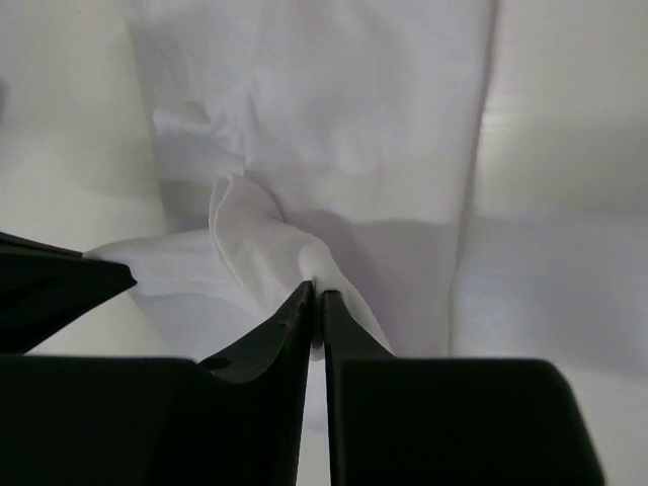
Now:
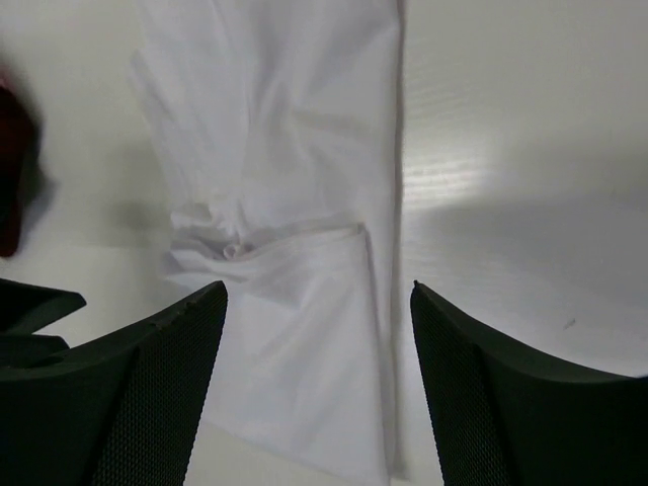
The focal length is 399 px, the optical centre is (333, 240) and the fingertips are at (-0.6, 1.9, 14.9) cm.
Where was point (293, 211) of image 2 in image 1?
[328, 109]
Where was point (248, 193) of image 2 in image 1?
[263, 81]
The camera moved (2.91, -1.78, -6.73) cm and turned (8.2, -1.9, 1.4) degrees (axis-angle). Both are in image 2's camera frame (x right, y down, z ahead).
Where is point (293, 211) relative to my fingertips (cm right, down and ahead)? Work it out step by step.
Same point in image 1: (328, 109)
Lens distortion: small
With the camera's turn undone = (328, 109) rotated by (-8.2, 1.9, -1.4) degrees = (339, 170)
Parallax in x = 339 - 293 = 46 px
Pixels from centre = 339 - 333 = 6 px
Depth = (focal length · move right - pixels from centre · move ahead) / parallax = (399 · 2.91 - 6 · (-6.73)) / 46 = (1161.09 - (-40.38)) / 46 = 1201.47 / 46 = 26.1 cm
Right of the camera = (x - centre x) · depth / focal length = (293 - 333) · 26.1 / 399 = -2.6 cm
Down from the camera = (y - centre y) · depth / focal length = (211 - 240) · 26.1 / 399 = -1.9 cm
Offset = (right, down, depth) - fingertips = (-2.6, -1.9, 26.1) - (-0.6, 1.9, 14.9) = (-2.0, -3.8, 11.2) cm
Would the fingertips close on that exact spot? no
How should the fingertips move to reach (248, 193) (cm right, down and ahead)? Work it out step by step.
Same point in image 1: (263, 81)
Lens distortion: small
With the camera's turn undone = (263, 81) rotated by (-8.2, 1.9, -1.4) degrees = (276, 146)
Parallax in y = 146 - 193 = -47 px
Pixels from centre = 146 - 240 = -94 px
Depth = (focal length · move down - pixels from centre · move ahead) / parallax = (399 · (-1.78) - (-94) · (-6.73)) / (-47) = (-710.22 - 632.62) / (-47) = -1342.84 / (-47) = 28.6 cm
Right of the camera = (x - centre x) · depth / focal length = (248 - 333) · 28.6 / 399 = -6.1 cm
Down from the camera = (y - centre y) · depth / focal length = (193 - 240) · 28.6 / 399 = -3.4 cm
Offset = (right, down, depth) - fingertips = (-6.1, -3.4, 28.6) - (-0.6, 1.9, 14.9) = (-5.5, -5.3, 13.7) cm
Would the fingertips close on that exact spot? no
